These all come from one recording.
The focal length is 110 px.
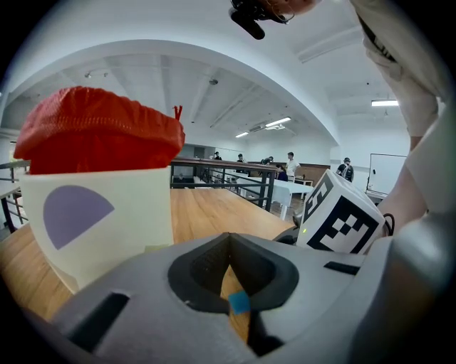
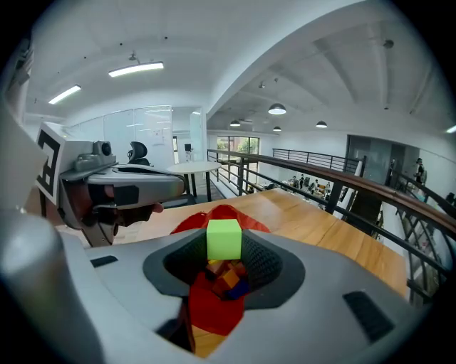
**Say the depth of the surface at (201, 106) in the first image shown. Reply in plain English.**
Approximately 4.17 m.

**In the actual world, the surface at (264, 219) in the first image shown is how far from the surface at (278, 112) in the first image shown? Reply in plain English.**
I'd say 4.77 m.

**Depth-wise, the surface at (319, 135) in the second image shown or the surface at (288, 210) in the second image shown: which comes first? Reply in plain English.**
The nearer one is the surface at (288, 210) in the second image shown.

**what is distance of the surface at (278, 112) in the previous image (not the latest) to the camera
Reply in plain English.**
Around 3.70 m.

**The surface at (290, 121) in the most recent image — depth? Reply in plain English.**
Maybe 5.51 m.

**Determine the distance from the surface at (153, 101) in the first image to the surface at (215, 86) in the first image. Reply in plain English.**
~2.82 m

